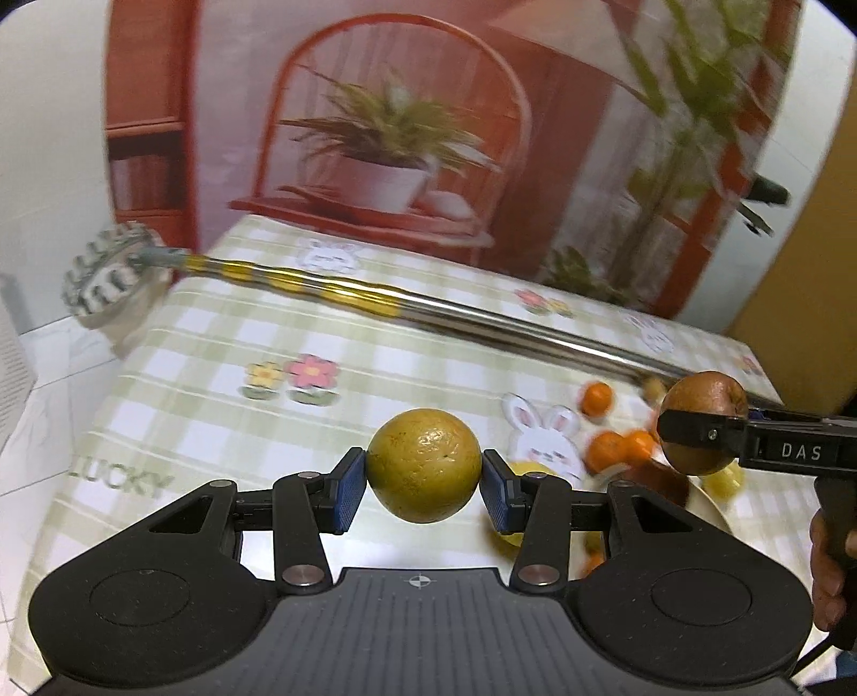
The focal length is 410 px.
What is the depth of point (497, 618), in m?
0.05
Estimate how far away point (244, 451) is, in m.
0.26
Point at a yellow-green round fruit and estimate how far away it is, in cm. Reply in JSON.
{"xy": [423, 464], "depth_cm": 12.6}
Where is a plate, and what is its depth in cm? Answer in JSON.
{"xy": [709, 506], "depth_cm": 27.2}
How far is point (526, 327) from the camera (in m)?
0.39
